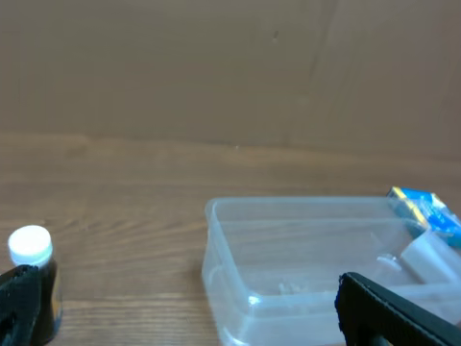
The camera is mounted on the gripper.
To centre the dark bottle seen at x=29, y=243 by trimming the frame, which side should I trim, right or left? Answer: Right
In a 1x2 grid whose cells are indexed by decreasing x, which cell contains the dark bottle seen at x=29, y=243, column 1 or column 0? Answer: Column 1
